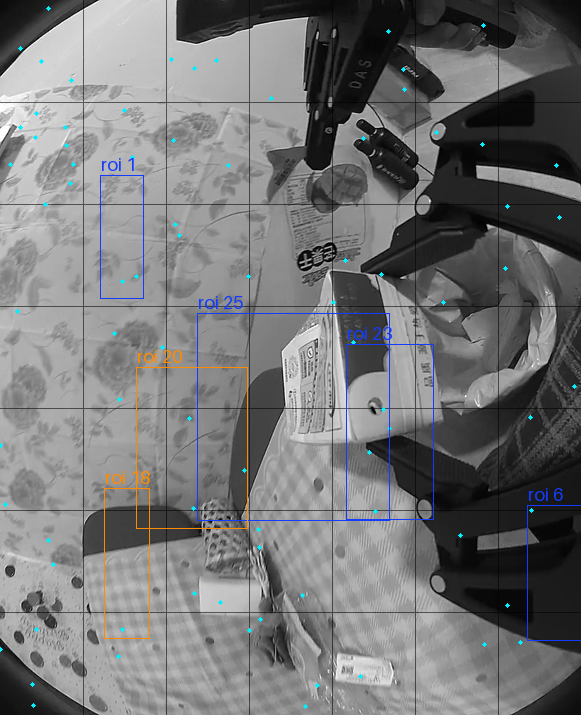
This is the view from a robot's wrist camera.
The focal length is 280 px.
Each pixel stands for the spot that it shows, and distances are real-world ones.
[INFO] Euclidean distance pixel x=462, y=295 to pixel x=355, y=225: 363 mm
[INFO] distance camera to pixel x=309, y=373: 138 mm
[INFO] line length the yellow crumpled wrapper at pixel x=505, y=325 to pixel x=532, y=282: 141 mm
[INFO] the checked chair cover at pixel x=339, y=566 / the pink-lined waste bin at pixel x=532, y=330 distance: 355 mm
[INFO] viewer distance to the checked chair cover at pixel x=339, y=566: 210 mm
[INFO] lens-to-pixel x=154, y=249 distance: 454 mm
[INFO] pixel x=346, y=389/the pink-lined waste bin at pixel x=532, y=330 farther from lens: the pink-lined waste bin at pixel x=532, y=330
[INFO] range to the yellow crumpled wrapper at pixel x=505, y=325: 370 mm
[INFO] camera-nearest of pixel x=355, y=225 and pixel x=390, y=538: pixel x=390, y=538
